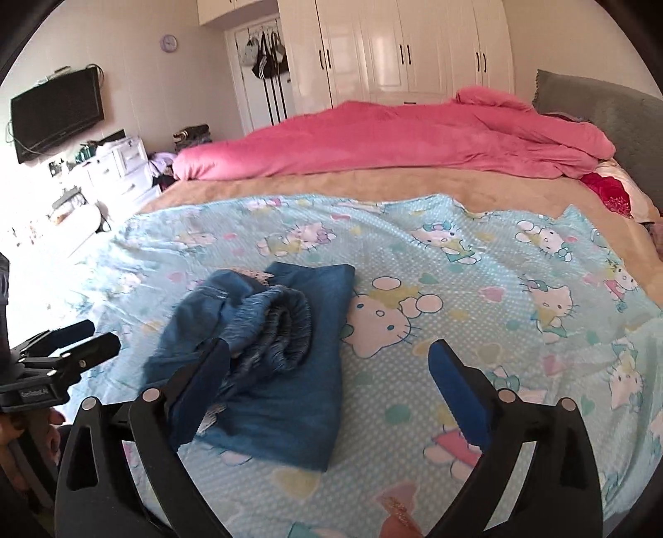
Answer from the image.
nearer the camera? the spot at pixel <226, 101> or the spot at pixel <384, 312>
The spot at pixel <384, 312>.
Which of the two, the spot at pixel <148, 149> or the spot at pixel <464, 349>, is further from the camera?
The spot at pixel <148, 149>.
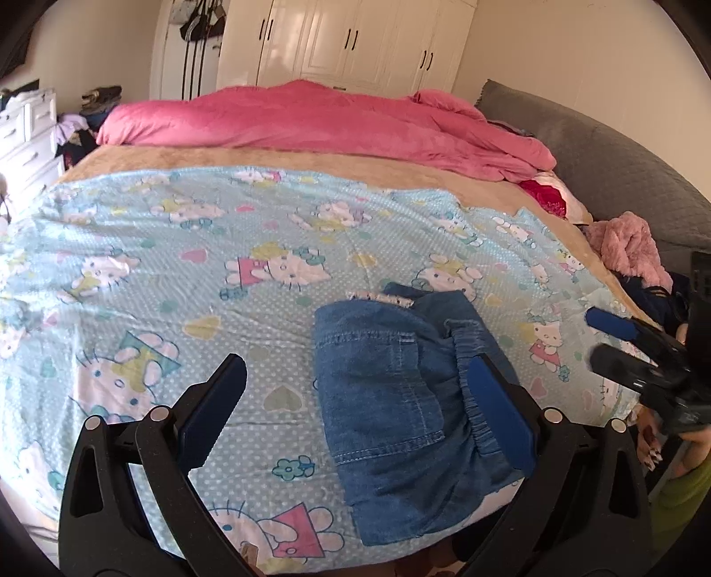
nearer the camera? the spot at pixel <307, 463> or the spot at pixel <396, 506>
The spot at pixel <396, 506>.
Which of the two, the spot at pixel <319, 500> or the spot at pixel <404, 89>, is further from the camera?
The spot at pixel <404, 89>.
